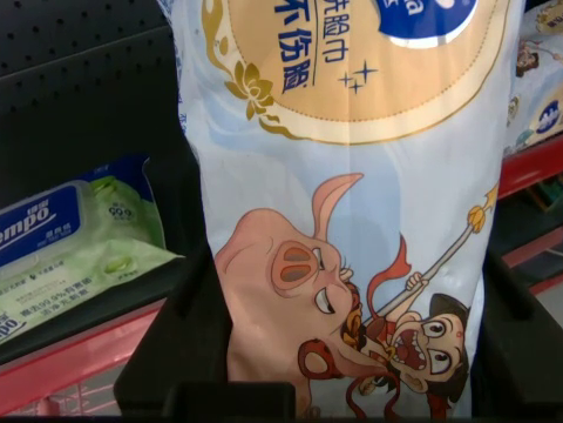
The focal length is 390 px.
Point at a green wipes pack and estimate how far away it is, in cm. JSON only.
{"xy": [67, 244], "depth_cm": 26.4}
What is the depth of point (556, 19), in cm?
31.3
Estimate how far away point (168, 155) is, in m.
0.384
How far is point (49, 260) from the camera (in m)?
0.261
